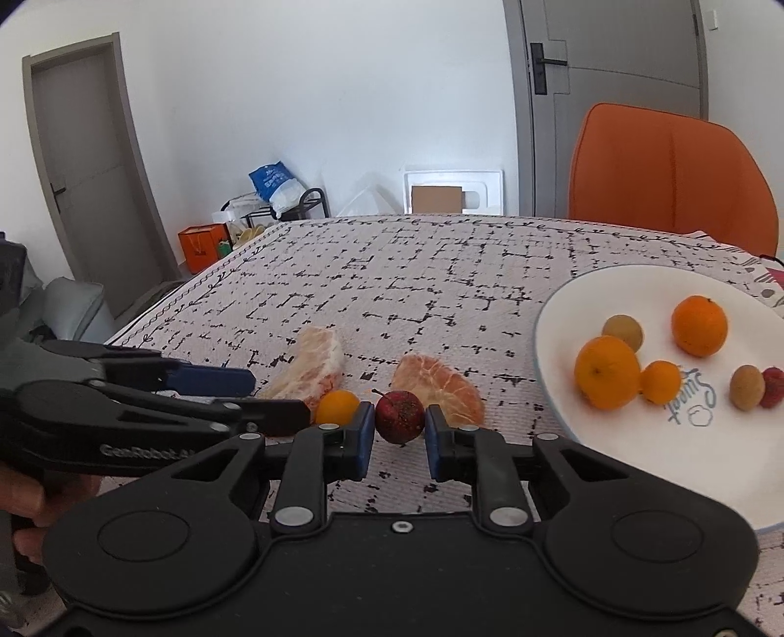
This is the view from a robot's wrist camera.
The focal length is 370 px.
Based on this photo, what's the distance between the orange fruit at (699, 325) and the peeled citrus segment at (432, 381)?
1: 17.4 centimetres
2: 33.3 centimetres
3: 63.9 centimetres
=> 1
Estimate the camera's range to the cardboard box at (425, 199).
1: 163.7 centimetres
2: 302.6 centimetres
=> 1
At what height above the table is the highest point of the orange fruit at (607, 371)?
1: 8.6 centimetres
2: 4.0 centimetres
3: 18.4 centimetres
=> 2
